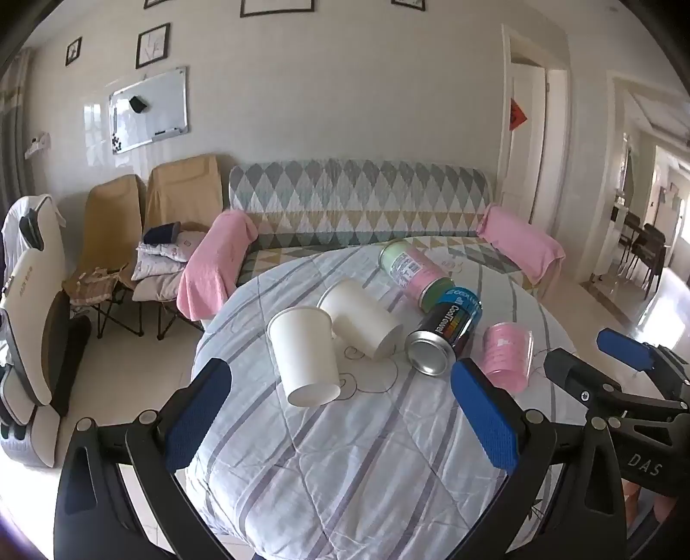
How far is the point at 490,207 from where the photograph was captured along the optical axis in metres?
1.444

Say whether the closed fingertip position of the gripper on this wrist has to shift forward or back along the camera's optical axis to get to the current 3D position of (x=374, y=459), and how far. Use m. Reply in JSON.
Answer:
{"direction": "forward", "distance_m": 0.066}

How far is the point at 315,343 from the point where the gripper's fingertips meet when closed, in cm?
12.6

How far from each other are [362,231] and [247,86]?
1065mm

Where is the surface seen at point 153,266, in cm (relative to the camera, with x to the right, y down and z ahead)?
(-89.9, -8.6, 106.4)

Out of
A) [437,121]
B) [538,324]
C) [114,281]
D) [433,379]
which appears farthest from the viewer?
[437,121]

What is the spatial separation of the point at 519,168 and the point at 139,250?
3195 mm

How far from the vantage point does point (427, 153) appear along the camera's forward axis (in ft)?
4.833

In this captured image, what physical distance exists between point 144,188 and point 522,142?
10.618 feet

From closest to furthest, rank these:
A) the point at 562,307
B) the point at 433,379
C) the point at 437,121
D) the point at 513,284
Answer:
the point at 433,379, the point at 513,284, the point at 437,121, the point at 562,307

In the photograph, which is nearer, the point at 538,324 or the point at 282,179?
the point at 538,324

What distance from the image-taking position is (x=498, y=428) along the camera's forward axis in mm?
64

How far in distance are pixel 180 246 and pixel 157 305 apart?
657 millimetres

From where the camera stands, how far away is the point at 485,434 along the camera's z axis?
7.0 cm

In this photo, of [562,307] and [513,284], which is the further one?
[562,307]

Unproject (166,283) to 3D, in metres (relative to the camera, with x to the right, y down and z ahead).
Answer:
(-0.800, -0.002, 1.051)

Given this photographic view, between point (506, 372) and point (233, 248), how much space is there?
3.322 ft

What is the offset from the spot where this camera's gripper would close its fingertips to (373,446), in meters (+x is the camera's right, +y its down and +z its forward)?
(0.032, 0.114, 0.078)

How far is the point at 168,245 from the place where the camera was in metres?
1.085

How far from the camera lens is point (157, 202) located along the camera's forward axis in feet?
4.088

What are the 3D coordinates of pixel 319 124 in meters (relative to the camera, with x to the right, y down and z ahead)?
(-0.109, -0.892, 1.295)

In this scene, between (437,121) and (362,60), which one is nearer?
(362,60)

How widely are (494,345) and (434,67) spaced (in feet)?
5.668

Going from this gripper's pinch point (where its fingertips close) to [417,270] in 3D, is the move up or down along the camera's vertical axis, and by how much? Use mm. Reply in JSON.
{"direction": "up", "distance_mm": 54}

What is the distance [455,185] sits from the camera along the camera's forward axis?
1.418m

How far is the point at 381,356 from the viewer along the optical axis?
29.8 centimetres

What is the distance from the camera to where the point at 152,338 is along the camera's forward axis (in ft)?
4.063
